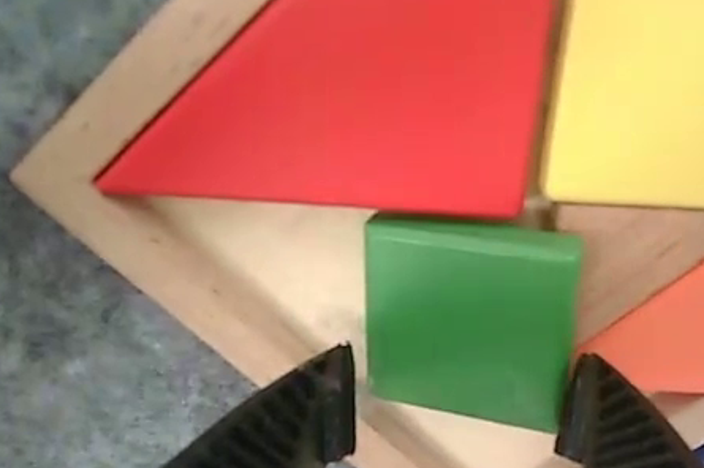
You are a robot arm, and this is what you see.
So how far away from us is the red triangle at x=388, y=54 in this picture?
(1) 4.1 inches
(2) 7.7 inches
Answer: 1
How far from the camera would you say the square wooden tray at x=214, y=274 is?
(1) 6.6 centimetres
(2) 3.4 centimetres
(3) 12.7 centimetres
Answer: 3
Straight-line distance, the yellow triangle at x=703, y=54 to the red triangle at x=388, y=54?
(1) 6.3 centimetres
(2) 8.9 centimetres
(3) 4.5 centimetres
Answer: 3
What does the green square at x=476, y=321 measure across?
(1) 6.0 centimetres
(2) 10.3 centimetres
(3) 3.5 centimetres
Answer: 3
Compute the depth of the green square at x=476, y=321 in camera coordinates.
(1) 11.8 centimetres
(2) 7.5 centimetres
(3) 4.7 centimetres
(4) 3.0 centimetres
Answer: 1
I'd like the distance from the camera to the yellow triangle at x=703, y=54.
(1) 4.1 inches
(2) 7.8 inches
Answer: 1
